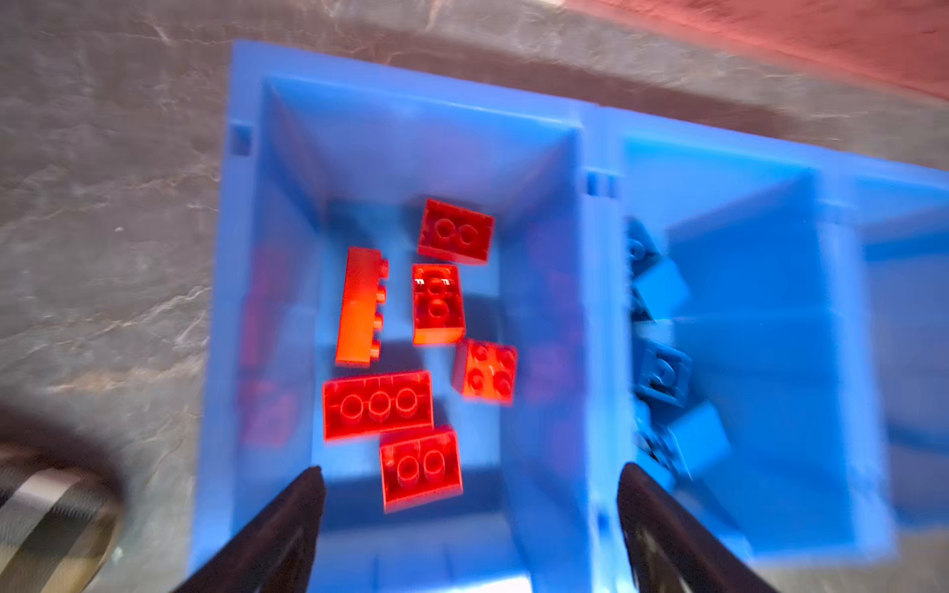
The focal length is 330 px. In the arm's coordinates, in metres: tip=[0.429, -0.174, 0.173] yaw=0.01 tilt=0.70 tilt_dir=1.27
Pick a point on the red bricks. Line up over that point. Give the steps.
Red bricks: pixel (377, 405)
Going straight down, the gripper lands at: (423, 415)
Error right in the picture ≈ -0.028 m
Error up in the picture ≈ 0.006 m
Picture right, in the arm's axes = (cos(yaw), sin(yaw)) = (cos(0.01), sin(0.01)) = (1.000, 0.010)
Picture up, in the arm's axes = (-sin(yaw), cos(yaw)) = (-0.010, 1.000)
Move = error right * picture right + error up * picture up = -0.028 * (1.000, 0.010) + 0.006 * (-0.010, 1.000) = (-0.028, 0.006) m
Goal = tip + move = (0.429, -0.174) + (-0.028, 0.006) = (0.401, -0.168) m
Length of the move = sqrt((-0.028)^2 + 0.006^2) = 0.029 m
Lined up before moving (within 0.02 m)? 0.029 >= 0.02, so no
